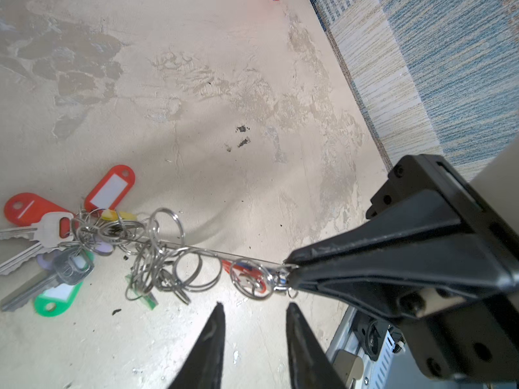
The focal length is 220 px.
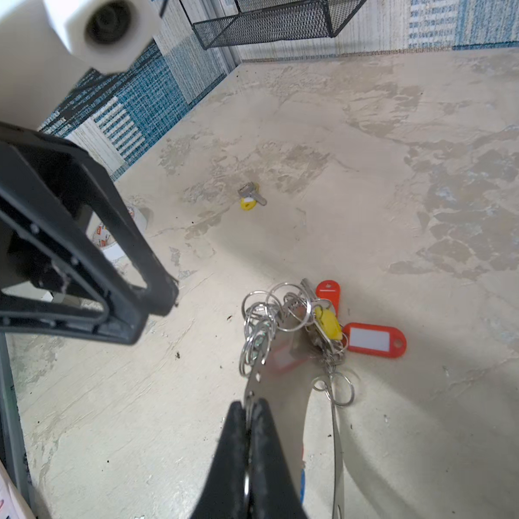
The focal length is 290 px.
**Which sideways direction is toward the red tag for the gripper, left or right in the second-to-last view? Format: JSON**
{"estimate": "left"}

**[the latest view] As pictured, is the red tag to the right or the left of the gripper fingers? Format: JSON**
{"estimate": "right"}

